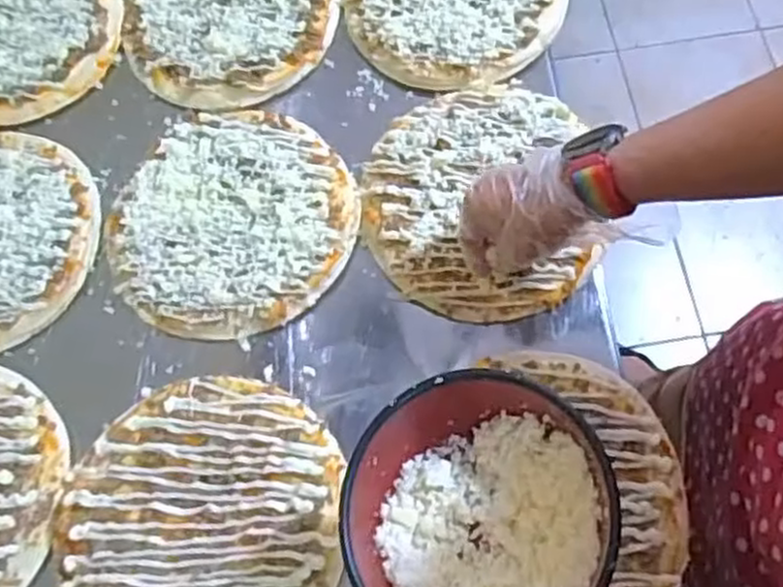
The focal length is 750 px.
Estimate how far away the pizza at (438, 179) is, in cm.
62.1
